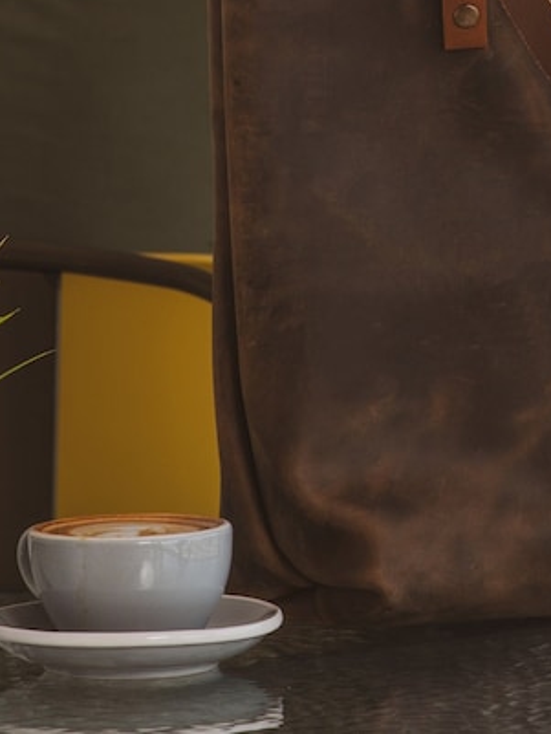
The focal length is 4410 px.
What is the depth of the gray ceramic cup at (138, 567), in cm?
204.7
